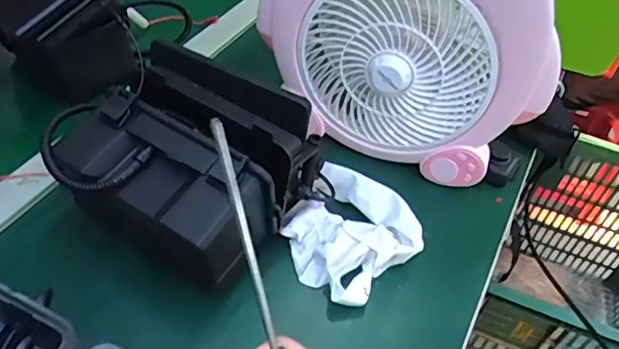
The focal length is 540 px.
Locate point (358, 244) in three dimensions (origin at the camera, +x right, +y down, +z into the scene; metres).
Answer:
(0.044, 0.063, 0.482)

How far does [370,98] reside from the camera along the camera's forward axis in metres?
0.53

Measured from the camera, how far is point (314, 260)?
48.8 centimetres

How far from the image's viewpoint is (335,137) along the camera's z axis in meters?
0.58

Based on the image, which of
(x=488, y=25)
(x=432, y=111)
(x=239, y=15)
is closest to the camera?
(x=488, y=25)

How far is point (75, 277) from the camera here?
486 mm

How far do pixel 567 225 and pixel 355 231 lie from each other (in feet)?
3.02

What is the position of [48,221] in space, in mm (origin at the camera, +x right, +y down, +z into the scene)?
(-231, 41, 479)

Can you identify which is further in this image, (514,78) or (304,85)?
(304,85)

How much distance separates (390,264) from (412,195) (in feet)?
0.28

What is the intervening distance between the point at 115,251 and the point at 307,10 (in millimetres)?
281

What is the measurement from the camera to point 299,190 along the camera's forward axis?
48.4cm

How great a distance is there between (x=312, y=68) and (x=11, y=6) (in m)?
0.29

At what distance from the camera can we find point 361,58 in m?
0.50

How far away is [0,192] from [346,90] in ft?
1.12

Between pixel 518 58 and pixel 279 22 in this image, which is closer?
pixel 518 58

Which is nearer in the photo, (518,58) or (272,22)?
(518,58)

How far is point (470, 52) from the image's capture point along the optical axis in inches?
18.44

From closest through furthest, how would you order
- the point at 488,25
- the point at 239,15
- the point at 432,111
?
1. the point at 488,25
2. the point at 432,111
3. the point at 239,15

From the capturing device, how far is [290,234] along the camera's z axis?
491 mm

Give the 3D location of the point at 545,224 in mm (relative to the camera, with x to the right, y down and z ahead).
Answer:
(545, 115, 1251)

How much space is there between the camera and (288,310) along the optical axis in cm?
45.7

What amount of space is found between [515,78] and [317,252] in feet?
0.77
